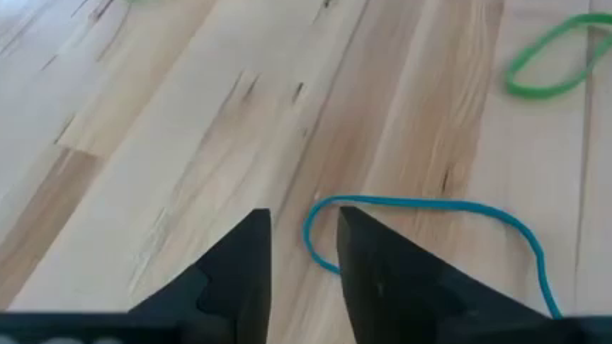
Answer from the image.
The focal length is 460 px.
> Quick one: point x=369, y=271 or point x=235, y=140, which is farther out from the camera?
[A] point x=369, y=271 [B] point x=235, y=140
[B]
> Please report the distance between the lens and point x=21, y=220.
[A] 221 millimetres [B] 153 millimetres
[A]
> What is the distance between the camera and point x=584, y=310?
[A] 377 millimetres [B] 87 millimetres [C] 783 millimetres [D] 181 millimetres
[D]
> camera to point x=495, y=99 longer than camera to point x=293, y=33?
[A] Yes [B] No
[B]
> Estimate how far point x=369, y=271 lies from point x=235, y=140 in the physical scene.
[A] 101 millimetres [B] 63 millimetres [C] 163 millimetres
[C]
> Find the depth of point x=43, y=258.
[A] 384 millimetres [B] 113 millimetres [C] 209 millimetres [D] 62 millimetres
[C]
